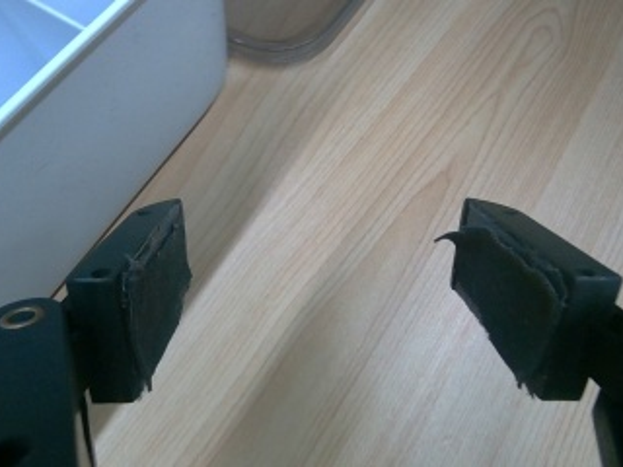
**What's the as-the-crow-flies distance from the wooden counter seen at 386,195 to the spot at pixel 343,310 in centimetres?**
5.3cm

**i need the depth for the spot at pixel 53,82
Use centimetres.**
9.6cm

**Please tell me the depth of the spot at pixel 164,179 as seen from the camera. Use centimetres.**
17.5cm

